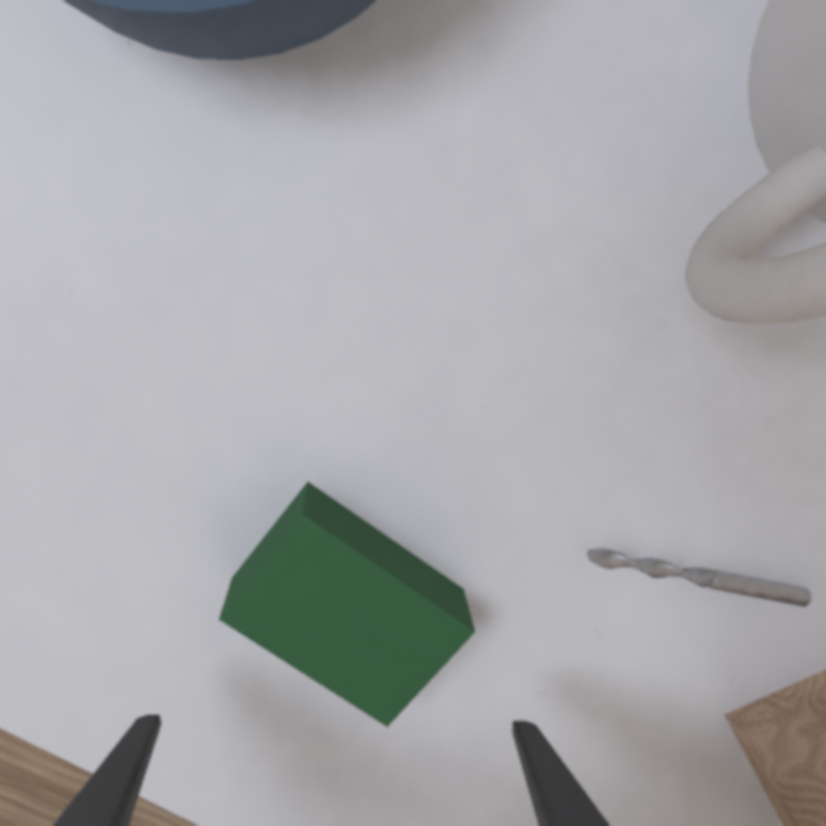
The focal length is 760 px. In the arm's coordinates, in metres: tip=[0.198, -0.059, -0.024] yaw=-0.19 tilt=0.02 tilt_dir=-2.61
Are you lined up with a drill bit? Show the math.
Drill bit: pixel (706, 577)
Where the gripper would land: (338, 685)
Error right in the picture ≈ 0.089 m
Error up in the picture ≈ 0.022 m
Picture right, in the arm's axes = (cos(yaw), sin(yaw)) = (cos(-0.19), sin(-0.19)) = (0.982, -0.189)
Picture up, in the arm's axes = (-sin(yaw), cos(yaw)) = (0.189, 0.982)
Move = error right × picture right + error up × picture up = 0.089 × (0.982, -0.189) + 0.022 × (0.189, 0.982) = (0.092, 0.005) m
Goal = tip + move = (0.198, -0.059) + (0.092, 0.005) = (0.290, -0.054) m
Length of the move = √(0.092² + 0.005²) = 0.092 m
Lined up (within 0.02 m)? 0.092 ≥ 0.02, so no
